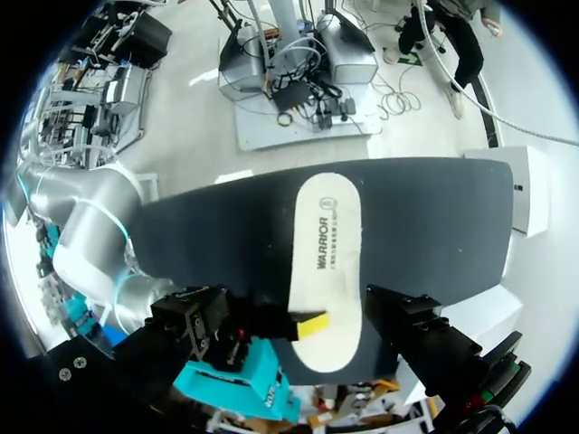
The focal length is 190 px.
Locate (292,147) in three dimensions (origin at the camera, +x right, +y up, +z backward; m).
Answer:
(-0.016, 0.421, -1.019)

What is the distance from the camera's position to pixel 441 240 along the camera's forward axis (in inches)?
13.06

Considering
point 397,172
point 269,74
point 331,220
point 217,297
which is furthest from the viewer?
point 269,74

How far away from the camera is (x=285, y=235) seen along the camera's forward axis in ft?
1.222

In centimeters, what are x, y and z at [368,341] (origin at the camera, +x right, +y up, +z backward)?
(19.4, -31.6, -41.2)

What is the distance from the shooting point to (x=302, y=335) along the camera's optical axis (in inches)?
6.74

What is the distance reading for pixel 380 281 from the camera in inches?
14.54

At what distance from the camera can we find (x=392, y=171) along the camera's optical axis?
12.59 inches

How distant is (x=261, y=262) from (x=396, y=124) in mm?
1086

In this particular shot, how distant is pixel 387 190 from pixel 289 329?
29.2cm

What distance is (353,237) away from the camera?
7.19 inches

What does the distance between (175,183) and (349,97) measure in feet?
4.141

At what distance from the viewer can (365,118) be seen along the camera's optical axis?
86.0 cm

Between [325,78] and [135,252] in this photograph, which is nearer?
[135,252]

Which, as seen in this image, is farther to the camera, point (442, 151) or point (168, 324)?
point (442, 151)

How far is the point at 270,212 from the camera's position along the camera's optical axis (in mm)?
367

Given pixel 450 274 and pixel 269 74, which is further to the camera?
pixel 269 74

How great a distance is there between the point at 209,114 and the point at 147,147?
664 millimetres

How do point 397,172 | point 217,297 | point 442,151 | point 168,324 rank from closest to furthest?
point 168,324 → point 217,297 → point 397,172 → point 442,151

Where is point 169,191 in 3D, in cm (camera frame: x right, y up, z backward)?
(-93.0, 23.3, -118.0)

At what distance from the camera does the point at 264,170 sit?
1.061 meters

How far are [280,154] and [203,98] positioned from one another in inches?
29.04

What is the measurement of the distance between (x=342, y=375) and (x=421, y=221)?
51.9 cm
